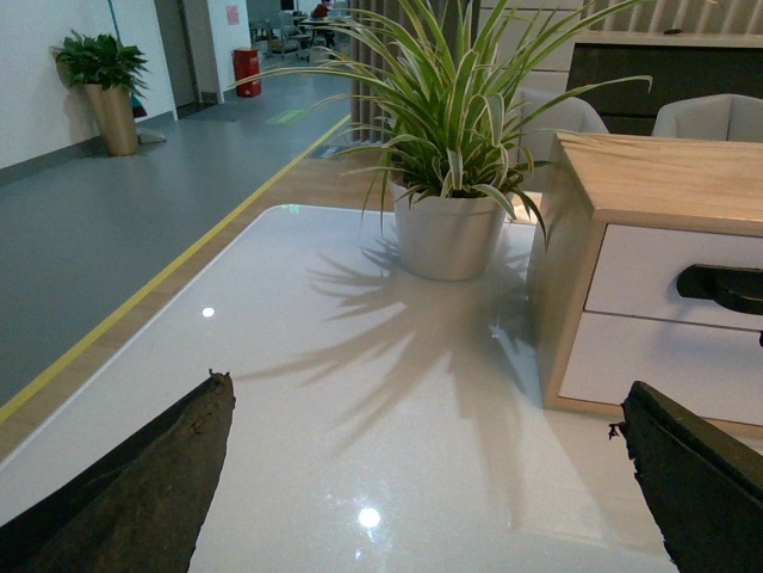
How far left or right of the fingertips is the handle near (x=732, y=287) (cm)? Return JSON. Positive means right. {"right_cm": 24.5}
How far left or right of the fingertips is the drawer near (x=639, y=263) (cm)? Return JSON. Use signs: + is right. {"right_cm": 19.0}
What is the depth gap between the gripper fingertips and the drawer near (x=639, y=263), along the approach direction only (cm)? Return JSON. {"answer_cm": 24.9}
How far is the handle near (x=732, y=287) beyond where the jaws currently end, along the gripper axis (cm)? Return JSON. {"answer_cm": 21.8}
